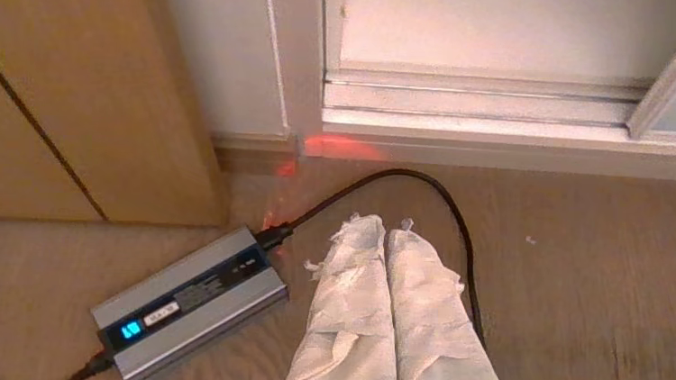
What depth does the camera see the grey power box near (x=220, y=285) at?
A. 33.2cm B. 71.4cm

B. 71.4cm

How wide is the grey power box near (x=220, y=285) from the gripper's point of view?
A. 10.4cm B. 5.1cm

A. 10.4cm

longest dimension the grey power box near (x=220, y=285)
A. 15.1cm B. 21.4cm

B. 21.4cm

